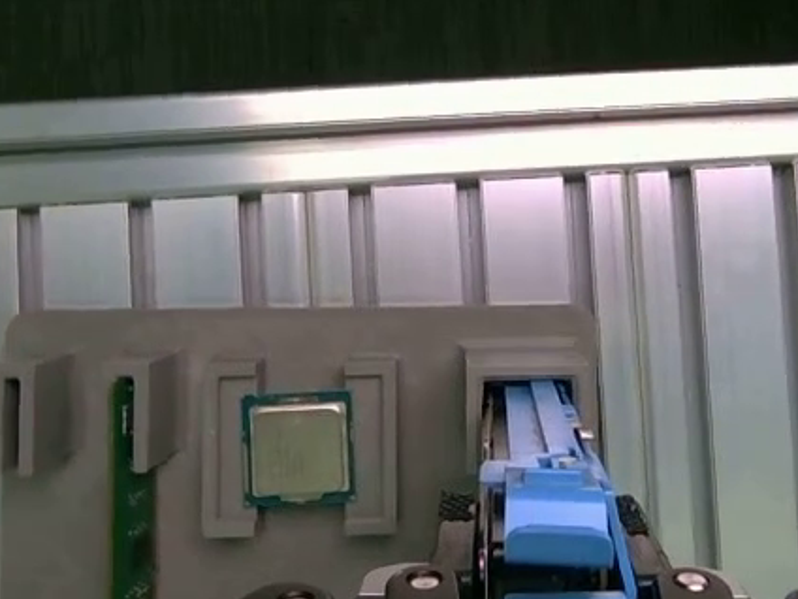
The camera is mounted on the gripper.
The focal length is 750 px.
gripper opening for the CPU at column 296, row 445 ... 3.6 centimeters.
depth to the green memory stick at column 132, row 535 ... 24.0 centimeters.
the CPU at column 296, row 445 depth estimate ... 24.7 centimeters.
